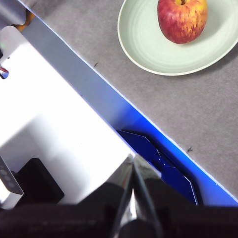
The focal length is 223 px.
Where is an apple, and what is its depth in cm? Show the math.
Location: (182, 20)
Edge pixels: (158, 22), (206, 22)
Apparent size = 206 − 158 = 48 px
Actual size ≈ 6.5 cm
Distance = focal length × actual size ÷ apparent size = 223 × 6.5 ÷ 48 = 30.2 cm
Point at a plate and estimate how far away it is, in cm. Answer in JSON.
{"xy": [144, 45], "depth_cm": 37.7}
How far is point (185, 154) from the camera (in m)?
0.320
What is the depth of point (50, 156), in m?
0.377
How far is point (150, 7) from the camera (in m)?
0.390
